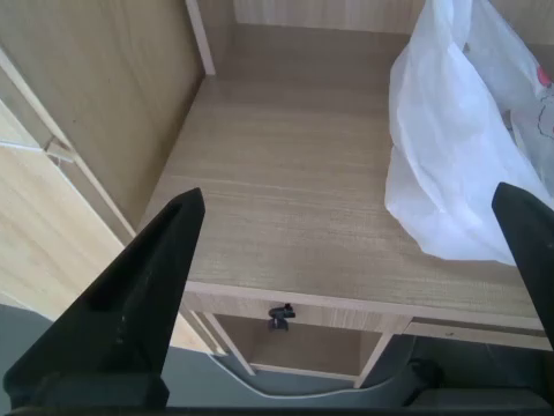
Find the depth of the spot at pixel [99, 134]. (in centimeters) Round it. 40
What's the 3D distance the spot at pixel [317, 69] to the spot at pixel [65, 277] in centimeters? Round it. 53
is the camera less than 70 cm away from the spot at pixel [214, 43]
(Y/N) Y
In terms of depth, which comes first from the camera: the spot at pixel [317, 69] or the spot at pixel [65, 277]? spot at pixel [317, 69]
Give me the depth of the spot at pixel [330, 265]. (in centimeters) Round it. 38
